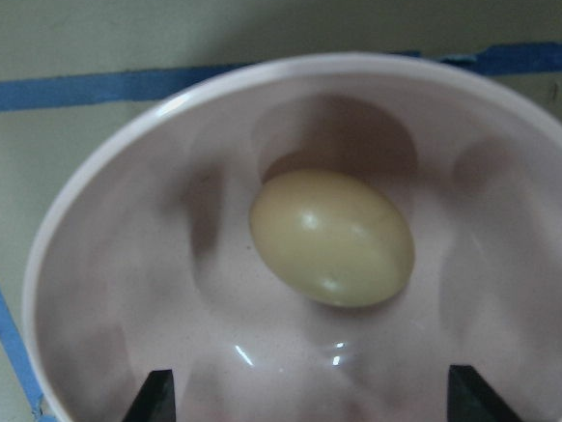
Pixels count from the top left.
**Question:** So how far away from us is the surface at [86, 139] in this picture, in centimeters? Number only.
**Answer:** 15.9

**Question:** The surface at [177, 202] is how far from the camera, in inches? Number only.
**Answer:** 6.1

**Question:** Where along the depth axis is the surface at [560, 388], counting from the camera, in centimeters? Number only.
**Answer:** 12.6

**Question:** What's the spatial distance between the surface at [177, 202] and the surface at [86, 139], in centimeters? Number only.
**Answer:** 4.0

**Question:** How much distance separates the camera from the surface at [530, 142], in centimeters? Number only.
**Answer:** 9.8

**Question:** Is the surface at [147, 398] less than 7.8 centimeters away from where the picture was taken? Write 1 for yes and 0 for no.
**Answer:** 0

